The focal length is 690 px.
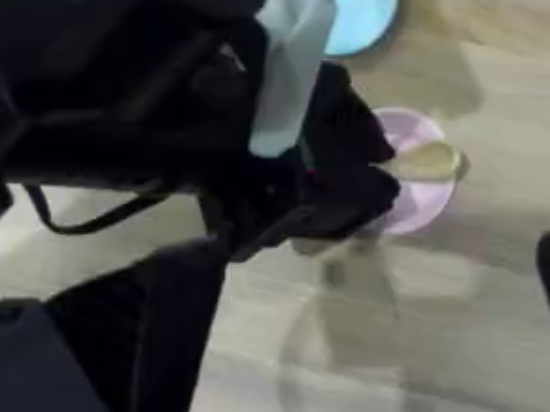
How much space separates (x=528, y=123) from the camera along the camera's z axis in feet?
1.38

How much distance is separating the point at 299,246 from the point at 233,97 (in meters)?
0.18

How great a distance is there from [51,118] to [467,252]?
0.29m

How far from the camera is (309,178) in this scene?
0.29 metres

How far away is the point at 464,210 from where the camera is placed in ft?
1.39

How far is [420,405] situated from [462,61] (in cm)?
21.9

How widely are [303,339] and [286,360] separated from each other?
0.055ft

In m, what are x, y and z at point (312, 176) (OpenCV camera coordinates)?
(0.016, -0.012, 0.291)

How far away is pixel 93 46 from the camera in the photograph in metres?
0.19

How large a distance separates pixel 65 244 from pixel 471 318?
262mm

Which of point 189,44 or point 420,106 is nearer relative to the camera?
point 189,44

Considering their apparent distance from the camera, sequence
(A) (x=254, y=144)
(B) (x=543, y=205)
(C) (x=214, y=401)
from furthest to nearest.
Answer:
(C) (x=214, y=401) → (B) (x=543, y=205) → (A) (x=254, y=144)

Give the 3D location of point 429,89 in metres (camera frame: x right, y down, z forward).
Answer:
(0.099, -0.074, 0.432)

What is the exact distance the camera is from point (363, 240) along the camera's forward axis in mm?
434

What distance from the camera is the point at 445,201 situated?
41.5 cm

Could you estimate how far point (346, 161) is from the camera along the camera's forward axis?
317mm

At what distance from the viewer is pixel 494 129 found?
42.4 cm

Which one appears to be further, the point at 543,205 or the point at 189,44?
the point at 543,205

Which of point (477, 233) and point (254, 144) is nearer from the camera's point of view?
point (254, 144)

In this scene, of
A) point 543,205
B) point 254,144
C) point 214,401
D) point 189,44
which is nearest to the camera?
point 189,44

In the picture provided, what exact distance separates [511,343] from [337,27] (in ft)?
0.74

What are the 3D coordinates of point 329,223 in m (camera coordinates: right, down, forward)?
(0.026, 0.008, 0.322)

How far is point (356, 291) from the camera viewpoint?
0.43m
